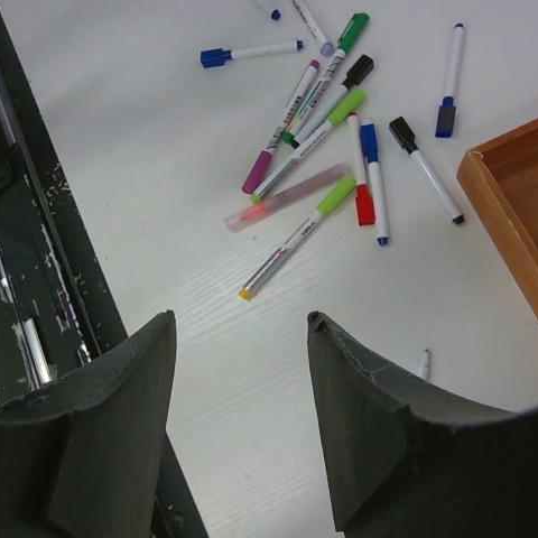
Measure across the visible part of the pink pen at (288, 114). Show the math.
Physical span ≈ 14.1 cm
Edges: (246, 193), (317, 61)
Span in the image = √((317 − 246)² + (193 − 61)²) = 150 px
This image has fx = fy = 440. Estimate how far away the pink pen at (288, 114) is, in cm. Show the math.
Depth = focal length × physical span ÷ span in the image = 440 × 14.1 ÷ 150 = 41.4 cm
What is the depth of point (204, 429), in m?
0.375
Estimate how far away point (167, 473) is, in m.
0.389
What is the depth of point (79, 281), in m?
0.454
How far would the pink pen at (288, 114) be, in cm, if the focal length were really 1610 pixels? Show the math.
Depth = focal length × physical span ÷ span in the image = 1610 × 14.1 ÷ 150 = 151.3 cm
